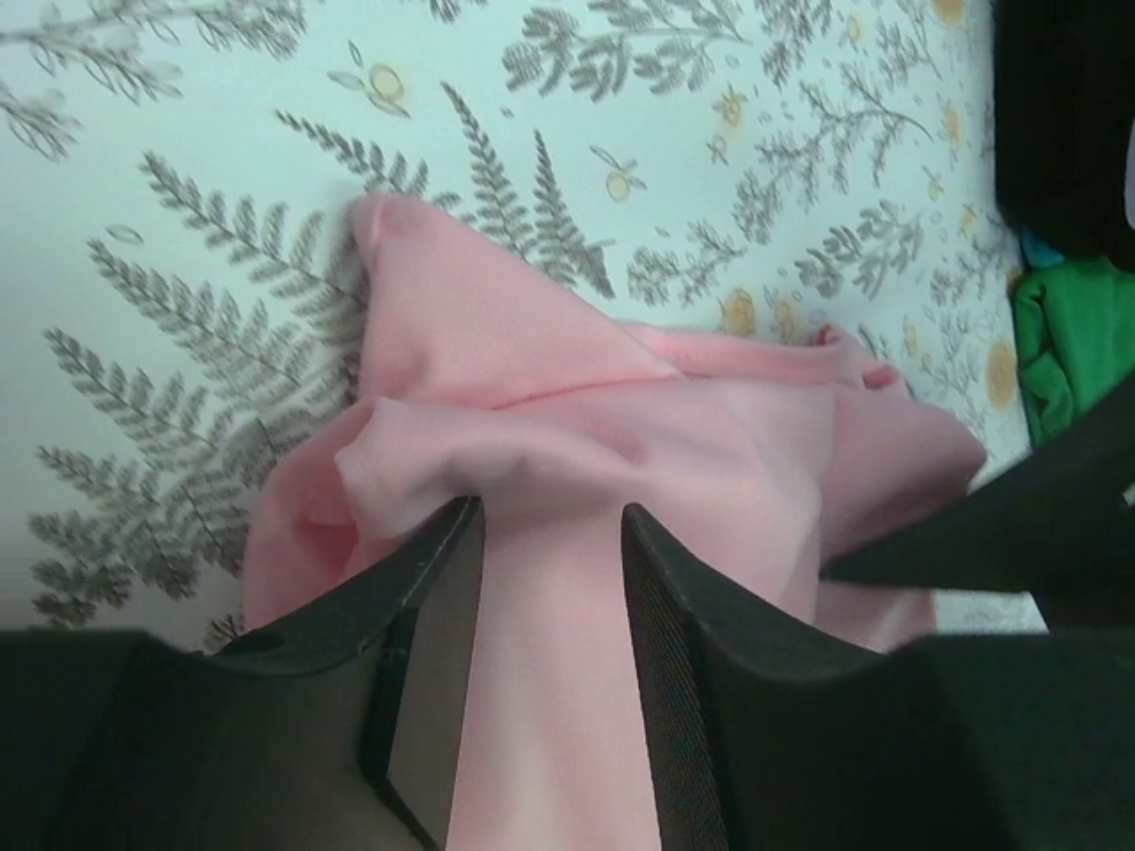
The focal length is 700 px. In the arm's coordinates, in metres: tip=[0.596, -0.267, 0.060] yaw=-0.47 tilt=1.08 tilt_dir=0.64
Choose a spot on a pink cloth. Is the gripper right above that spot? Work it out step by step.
Pink cloth: pixel (777, 456)
Spot straight below the gripper: (515, 512)
Gap right in the picture ≈ 0.093 m
Gap up in the picture ≈ 0.013 m
Picture right, in the arm's axes = (cos(yaw), sin(yaw)) = (cos(-0.47), sin(-0.47)) = (0.892, -0.453)
Picture up, in the arm's axes = (-sin(yaw), cos(yaw)) = (0.453, 0.892)
Move = gap right × picture right + gap up × picture up = 0.093 × (0.892, -0.453) + 0.013 × (0.453, 0.892) = (0.089, -0.031) m
Goal = tip + move = (0.596, -0.267) + (0.089, -0.031) = (0.685, -0.298) m
Length of the move = √(0.089² + (-0.031)²) = 0.094 m
Lined up (within 0.02 m)? 0.094 ≥ 0.02, so no
